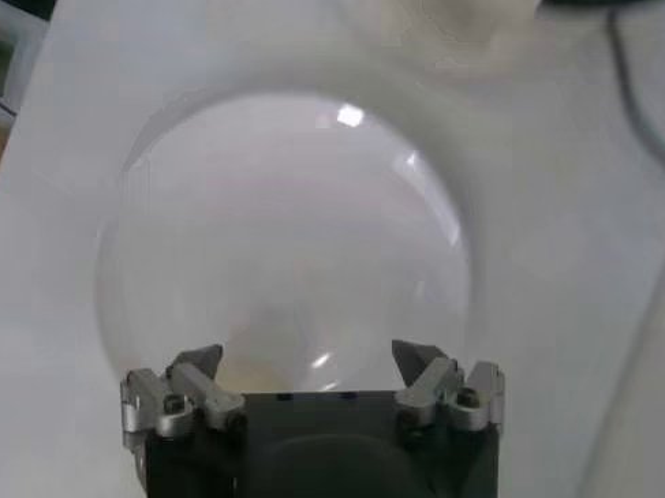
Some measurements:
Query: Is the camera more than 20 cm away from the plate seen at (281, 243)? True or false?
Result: true
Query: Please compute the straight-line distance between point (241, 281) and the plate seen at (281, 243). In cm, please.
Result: Best guess: 4.9 cm.
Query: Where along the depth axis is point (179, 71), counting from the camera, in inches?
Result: About 14.8 in.
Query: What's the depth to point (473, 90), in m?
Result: Looks like 0.419 m.
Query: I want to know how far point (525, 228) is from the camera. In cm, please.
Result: Somewhere near 43.3 cm.
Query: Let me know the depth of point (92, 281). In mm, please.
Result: I'd say 347 mm.
